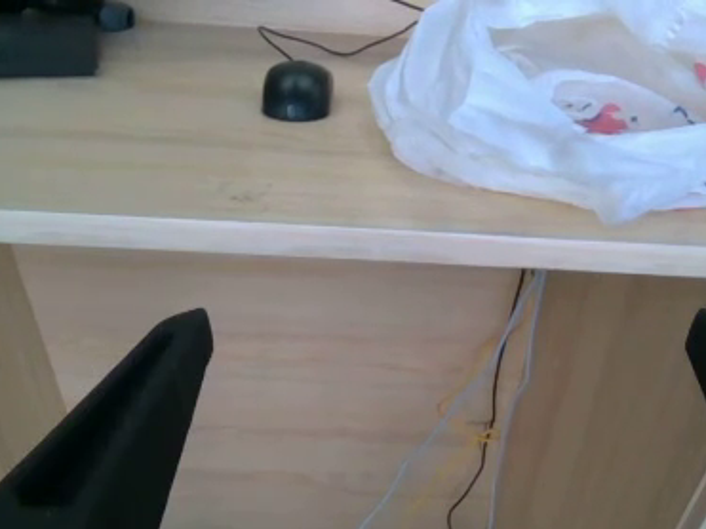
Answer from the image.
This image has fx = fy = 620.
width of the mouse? 4.9 centimetres
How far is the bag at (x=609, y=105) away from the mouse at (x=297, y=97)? 22.0 centimetres
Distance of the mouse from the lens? 43.9 centimetres
